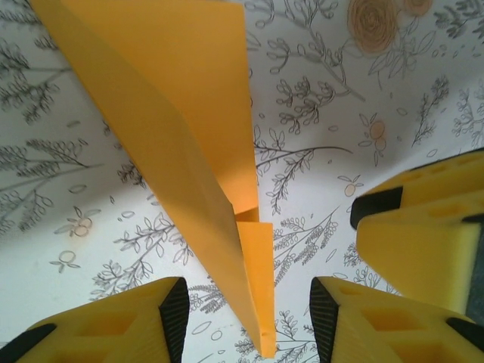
The gripper's remaining advance to be level with the orange paper sheet at (x=160, y=66) is 7.0 cm.
In tool coordinates, the vertical delta from the gripper's pointing axis to the orange paper sheet at (x=160, y=66) is 6.1 cm up.
The lateral shift required before the jaws line up with the orange paper sheet at (x=160, y=66) is 3.9 cm left.
